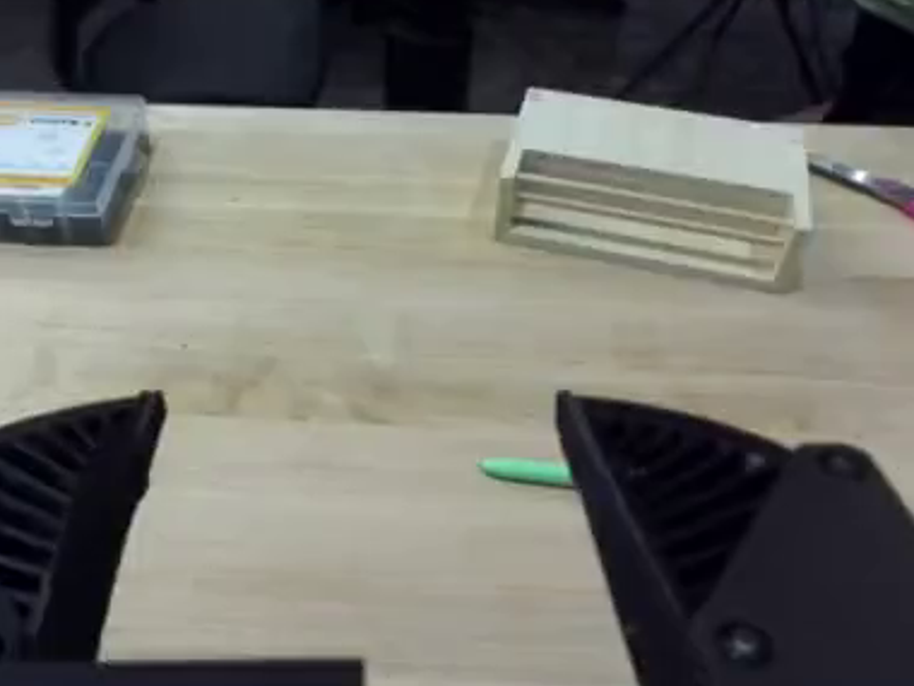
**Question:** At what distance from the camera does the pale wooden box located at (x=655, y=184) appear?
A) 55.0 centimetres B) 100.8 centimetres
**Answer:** A

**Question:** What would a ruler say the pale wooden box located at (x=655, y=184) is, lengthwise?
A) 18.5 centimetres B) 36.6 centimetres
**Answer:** A

